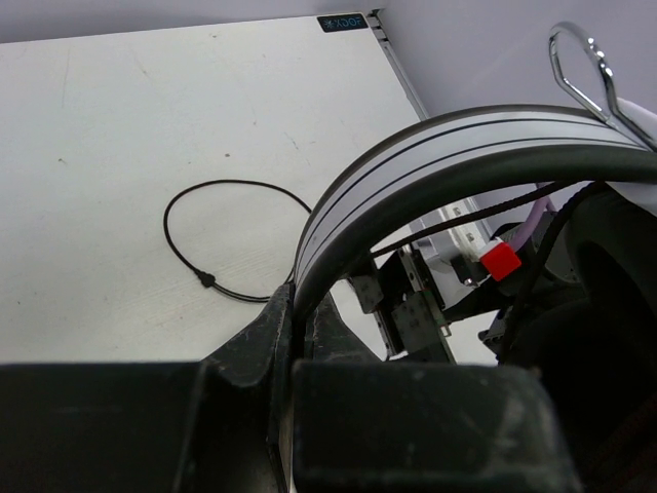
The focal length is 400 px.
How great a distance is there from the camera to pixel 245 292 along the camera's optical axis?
0.540 meters

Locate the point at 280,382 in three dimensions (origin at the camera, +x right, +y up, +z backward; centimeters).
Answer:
(-0.8, -2.7, -8.3)

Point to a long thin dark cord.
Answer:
[236,182]

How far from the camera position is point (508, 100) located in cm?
68.8

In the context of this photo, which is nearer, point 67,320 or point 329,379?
point 329,379

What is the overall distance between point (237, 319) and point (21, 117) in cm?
36.0

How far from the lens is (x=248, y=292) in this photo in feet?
1.775

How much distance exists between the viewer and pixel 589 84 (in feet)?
1.919

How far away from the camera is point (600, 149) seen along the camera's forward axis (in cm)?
8.6

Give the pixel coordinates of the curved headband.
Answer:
(441, 153)

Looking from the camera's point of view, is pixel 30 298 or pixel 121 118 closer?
pixel 30 298

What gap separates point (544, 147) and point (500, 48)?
707 mm

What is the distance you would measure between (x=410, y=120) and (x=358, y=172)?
69.4 cm

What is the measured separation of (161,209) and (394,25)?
61.2cm

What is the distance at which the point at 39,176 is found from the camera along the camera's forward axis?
0.474m

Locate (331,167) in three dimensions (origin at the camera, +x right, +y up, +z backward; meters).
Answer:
(0.016, 0.133, -0.649)

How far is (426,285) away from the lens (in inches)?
11.67

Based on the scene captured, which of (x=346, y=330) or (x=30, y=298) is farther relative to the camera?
(x=30, y=298)

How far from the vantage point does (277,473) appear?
0.272ft
